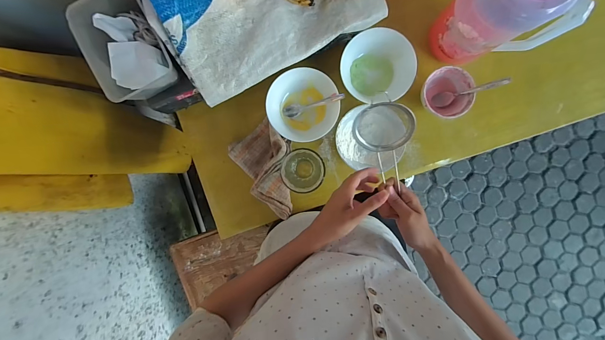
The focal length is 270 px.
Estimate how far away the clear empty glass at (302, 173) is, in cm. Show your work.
Edge pixels: (302, 148), (302, 193)
Actual size parallel to the image plane ≈ 9.0 cm
Apparent size = 193 - 148 = 45 px
Distance = focal length * actual size / apparent size = 270 * 9.0 / 45 = 54.0 cm
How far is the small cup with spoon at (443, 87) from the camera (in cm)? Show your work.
Edge pixels: (421, 94), (475, 94)
Actual size parallel to the image plane ≈ 11.1 cm
Apparent size = 475 - 421 = 54 px
Distance = focal length * actual size / apparent size = 270 * 11.1 / 54 = 55.5 cm
